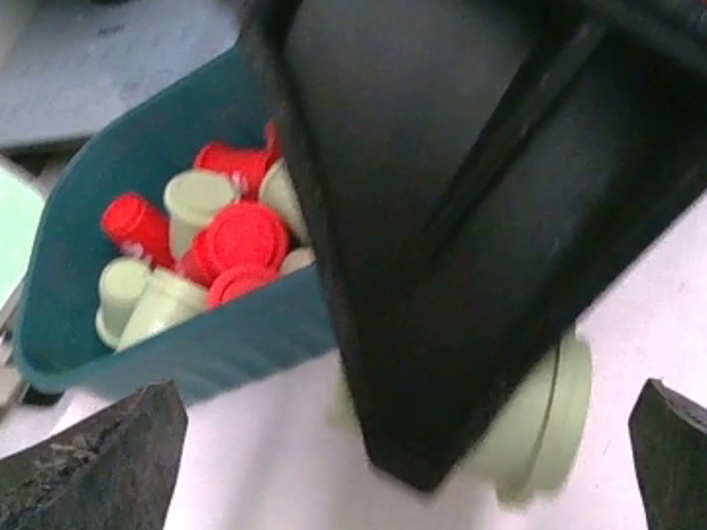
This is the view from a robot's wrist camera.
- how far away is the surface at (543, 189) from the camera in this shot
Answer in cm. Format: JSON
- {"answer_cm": 10.5}
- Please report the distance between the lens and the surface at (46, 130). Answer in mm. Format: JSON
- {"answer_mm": 511}
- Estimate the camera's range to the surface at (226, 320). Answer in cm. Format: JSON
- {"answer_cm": 29.5}
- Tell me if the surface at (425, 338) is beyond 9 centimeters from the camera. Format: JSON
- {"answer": true}
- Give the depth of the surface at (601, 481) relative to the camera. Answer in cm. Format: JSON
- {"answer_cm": 23.9}
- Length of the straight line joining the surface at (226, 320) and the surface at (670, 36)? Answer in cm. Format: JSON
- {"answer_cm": 22.8}
